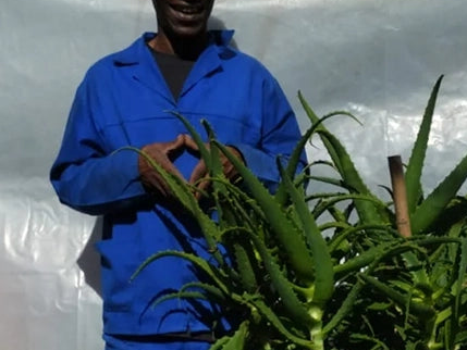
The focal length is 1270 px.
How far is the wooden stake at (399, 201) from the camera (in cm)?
250.8
